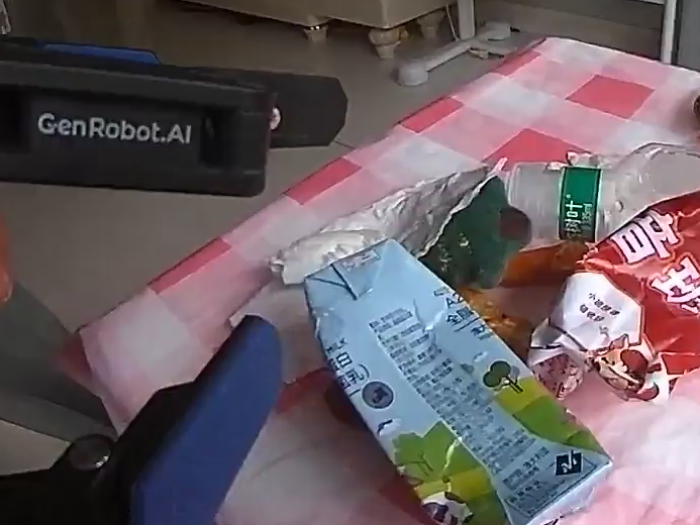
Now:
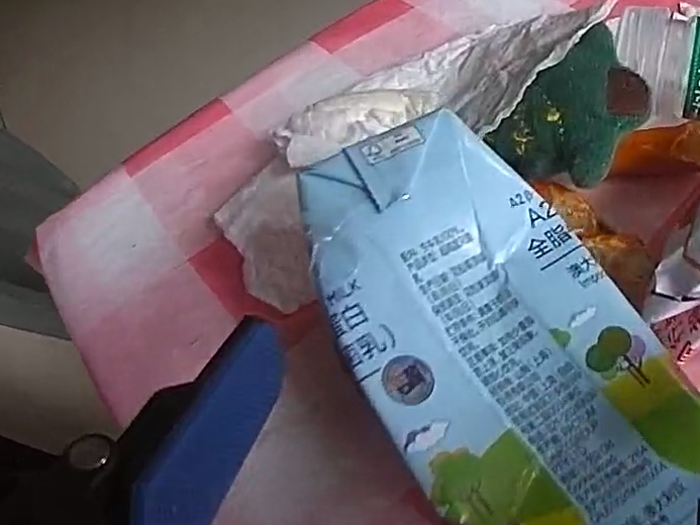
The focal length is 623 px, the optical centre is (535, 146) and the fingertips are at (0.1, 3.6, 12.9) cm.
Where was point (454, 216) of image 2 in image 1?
[400, 302]
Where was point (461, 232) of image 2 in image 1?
[405, 311]
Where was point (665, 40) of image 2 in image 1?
[544, 185]
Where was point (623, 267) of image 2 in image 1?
[515, 337]
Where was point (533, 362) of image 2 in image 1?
[452, 384]
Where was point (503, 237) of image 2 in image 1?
[431, 314]
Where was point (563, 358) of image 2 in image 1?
[469, 381]
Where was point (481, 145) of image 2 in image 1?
[416, 262]
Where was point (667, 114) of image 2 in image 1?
[548, 237]
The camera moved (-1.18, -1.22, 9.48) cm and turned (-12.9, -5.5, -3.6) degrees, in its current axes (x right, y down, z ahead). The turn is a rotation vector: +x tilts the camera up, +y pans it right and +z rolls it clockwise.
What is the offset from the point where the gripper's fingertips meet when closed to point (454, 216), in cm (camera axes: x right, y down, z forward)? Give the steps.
In image 1: (400, 302)
Lens distortion: too large to triangulate
Depth ~ 13.9 cm
Right of the camera = (x - centre x) * depth / focal length = (454 - 535) * 13.9 / 623 = -1.8 cm
Down from the camera = (y - centre y) * depth / focal length = (216 - 146) * 13.9 / 623 = 1.6 cm
Offset = (right, down, depth) - fingertips = (-1.8, 1.6, 13.9) - (0.1, 3.6, 12.9) = (-1.9, -2.0, 1.0) cm
Is that point where the fingertips would close? maybe
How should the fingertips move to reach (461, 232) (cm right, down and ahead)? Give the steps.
In image 1: (405, 311)
Lens distortion: too large to triangulate
Depth ~ 13.8 cm
Right of the camera = (x - centre x) * depth / focal length = (461 - 535) * 13.8 / 623 = -1.6 cm
Down from the camera = (y - centre y) * depth / focal length = (232 - 146) * 13.8 / 623 = 1.9 cm
Offset = (right, down, depth) - fingertips = (-1.6, 1.9, 13.8) - (0.1, 3.6, 12.9) = (-1.7, -1.7, 0.9) cm
Is that point where the fingertips would close? maybe
